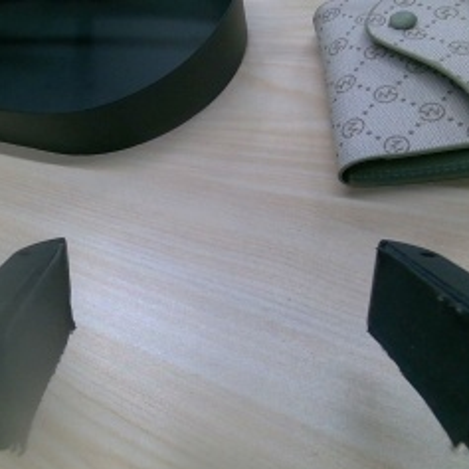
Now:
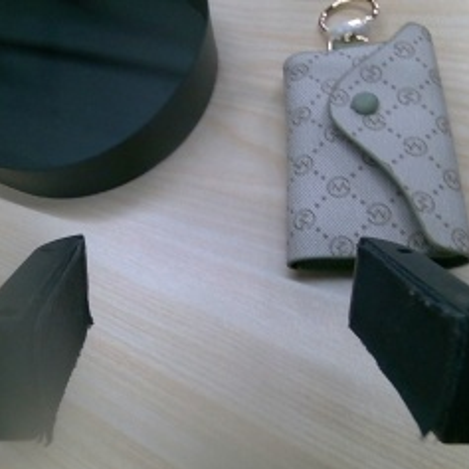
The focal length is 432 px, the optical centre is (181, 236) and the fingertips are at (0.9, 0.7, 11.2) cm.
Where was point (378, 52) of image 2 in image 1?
out of view
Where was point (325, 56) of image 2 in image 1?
out of view
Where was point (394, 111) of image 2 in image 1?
[433, 25]
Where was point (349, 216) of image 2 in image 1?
[400, 117]
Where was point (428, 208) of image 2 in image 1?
out of view
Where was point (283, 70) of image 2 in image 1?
[314, 20]
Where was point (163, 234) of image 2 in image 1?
[201, 172]
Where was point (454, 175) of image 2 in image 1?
out of view
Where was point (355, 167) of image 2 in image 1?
[400, 76]
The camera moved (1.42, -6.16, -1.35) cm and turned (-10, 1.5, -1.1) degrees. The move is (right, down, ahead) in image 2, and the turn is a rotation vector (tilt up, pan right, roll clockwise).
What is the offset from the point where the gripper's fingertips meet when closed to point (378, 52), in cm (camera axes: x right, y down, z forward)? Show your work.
Same point in image 1: out of view, so can't triangulate
Estimated depth ≈ 18.0 cm
Right of the camera ≈ 8.3 cm
Down from the camera ≈ -7.8 cm
Offset = (right, down, depth) - fingertips = (8.3, -7.8, 18.0) - (0.9, 0.7, 11.2) = (7.4, -8.5, 6.8) cm
Would closing now pinch that exact spot? no
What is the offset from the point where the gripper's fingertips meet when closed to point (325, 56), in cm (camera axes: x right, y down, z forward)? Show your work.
Same point in image 1: out of view, so can't triangulate
Estimated depth ≈ 19.4 cm
Right of the camera = (x - centre x) × depth / focal length = (325 - 181) × 19.4 / 432 = 6.5 cm
Down from the camera = (y - centre y) × depth / focal length = (56 - 236) × 19.4 / 432 = -8.1 cm
Offset = (right, down, depth) - fingertips = (6.5, -8.1, 19.4) - (0.9, 0.7, 11.2) = (5.6, -8.8, 8.2) cm
Would closing now pinch that exact spot? no
